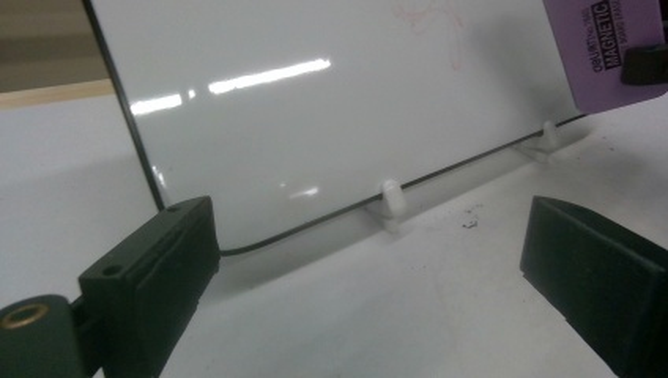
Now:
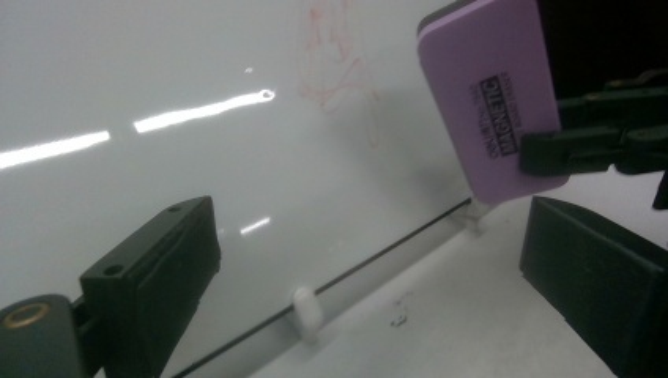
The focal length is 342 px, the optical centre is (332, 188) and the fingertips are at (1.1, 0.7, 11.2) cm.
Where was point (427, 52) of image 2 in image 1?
out of view
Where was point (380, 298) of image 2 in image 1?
[453, 206]
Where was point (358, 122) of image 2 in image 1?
[443, 44]
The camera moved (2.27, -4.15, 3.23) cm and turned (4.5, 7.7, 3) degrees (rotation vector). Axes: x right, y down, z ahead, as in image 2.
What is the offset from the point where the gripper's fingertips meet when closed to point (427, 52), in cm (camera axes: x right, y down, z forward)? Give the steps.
Match in image 1: out of view, so can't triangulate
Estimated depth: about 15.4 cm
Right of the camera = (x - centre x) * depth / focal length = (427 - 332) * 15.4 / 342 = 4.3 cm
Down from the camera = (y - centre y) * depth / focal length = (52 - 188) * 15.4 / 342 = -6.1 cm
From the fingertips = (right, down, depth) - fingertips = (4.3, -6.1, 15.4) - (1.1, 0.7, 11.2) = (3.2, -6.8, 4.2) cm
Is that point where the fingertips would close? no
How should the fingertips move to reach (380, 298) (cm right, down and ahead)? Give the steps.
Match in image 1: (453, 206)
Lens distortion: small
With the camera's turn undone = (453, 206) rotated by (-4.5, -7.7, -3) degrees = (405, 227)
Parallax in y = 227 - 298 = -71 px
Pixels from centre = 227 - 188 = 39 px
Depth = (focal length * move down - pixels from centre * move ahead) / parallax = (342 * (-4.15) - 39 * 3.23) / (-71) = (-1419.3 - 125.97) / (-71) = -1545.27 / (-71) = 21.8 cm
Right of the camera = (x - centre x) * depth / focal length = (380 - 332) * 21.8 / 342 = 3.1 cm
Down from the camera = (y - centre y) * depth / focal length = (298 - 188) * 21.8 / 342 = 7.0 cm
From the fingertips = (right, down, depth) - fingertips = (3.1, 7.0, 21.8) - (1.1, 0.7, 11.2) = (2.0, 6.3, 10.6) cm
Is that point where the fingertips would close? no
